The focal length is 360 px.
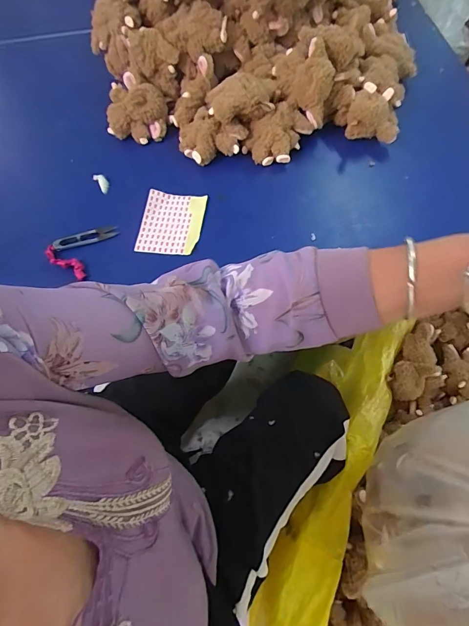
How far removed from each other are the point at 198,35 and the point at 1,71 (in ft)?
1.467

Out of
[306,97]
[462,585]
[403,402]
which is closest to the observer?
[462,585]

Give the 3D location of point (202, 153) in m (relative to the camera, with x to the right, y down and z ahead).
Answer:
(-0.056, -0.277, 0.633)

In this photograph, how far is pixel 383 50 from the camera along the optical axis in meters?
0.693

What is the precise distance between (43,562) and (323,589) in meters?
0.511

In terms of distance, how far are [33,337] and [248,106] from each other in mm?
540

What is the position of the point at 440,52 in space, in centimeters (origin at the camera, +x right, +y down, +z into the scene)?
(43.1, -54.6, 76.4)

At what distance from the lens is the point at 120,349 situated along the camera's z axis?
0.270m

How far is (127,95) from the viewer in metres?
0.644

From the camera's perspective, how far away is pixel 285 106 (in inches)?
24.95

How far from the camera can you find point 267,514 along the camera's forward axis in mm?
514

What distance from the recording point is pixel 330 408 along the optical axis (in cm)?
55.9

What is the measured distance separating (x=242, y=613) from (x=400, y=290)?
19.67 inches

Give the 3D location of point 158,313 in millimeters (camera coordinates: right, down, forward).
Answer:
(-60, 1, 289)

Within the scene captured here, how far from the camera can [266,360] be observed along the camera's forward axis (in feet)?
3.363

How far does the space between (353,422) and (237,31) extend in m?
0.735

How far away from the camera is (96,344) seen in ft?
0.852

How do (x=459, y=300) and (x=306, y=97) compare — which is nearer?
(x=459, y=300)

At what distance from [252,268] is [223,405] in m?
0.726

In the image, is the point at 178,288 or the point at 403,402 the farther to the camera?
the point at 403,402

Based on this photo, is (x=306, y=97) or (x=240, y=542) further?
(x=306, y=97)

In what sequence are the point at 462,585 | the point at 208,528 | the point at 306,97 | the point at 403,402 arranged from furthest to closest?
the point at 403,402 > the point at 306,97 > the point at 208,528 > the point at 462,585

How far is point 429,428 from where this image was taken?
1.452 feet
